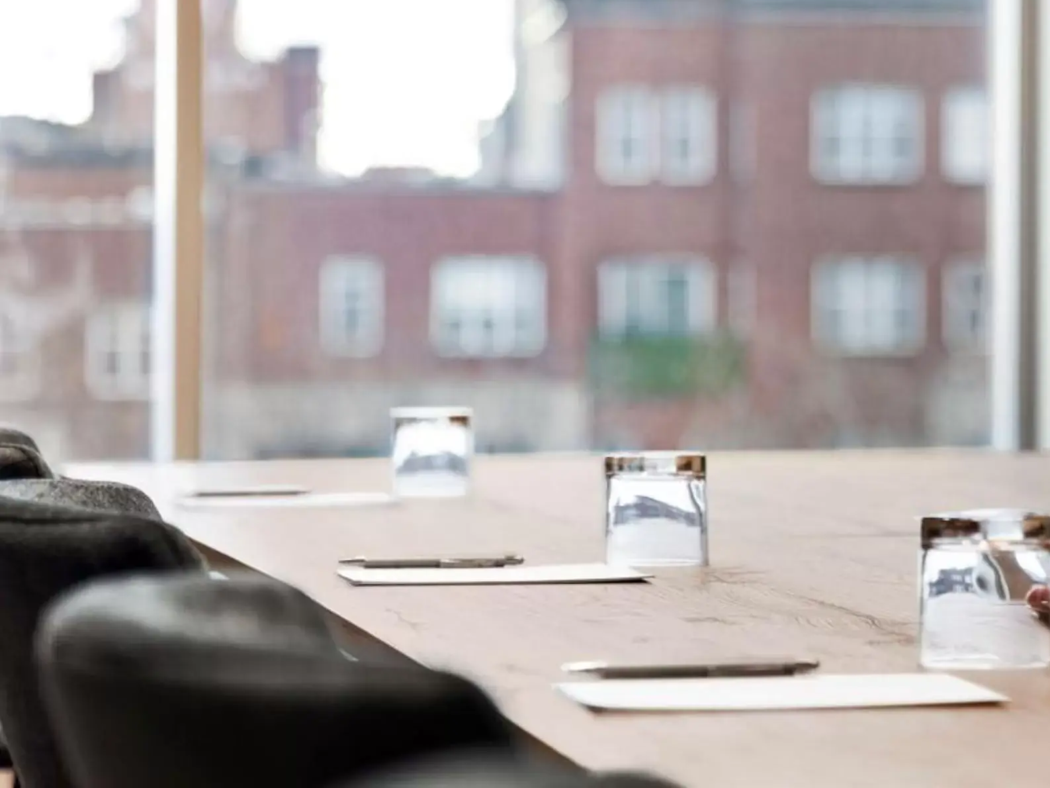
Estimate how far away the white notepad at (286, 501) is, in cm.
415.9
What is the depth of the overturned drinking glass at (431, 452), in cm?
426.9
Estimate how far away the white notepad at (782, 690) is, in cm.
265.4
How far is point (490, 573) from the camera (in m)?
3.29
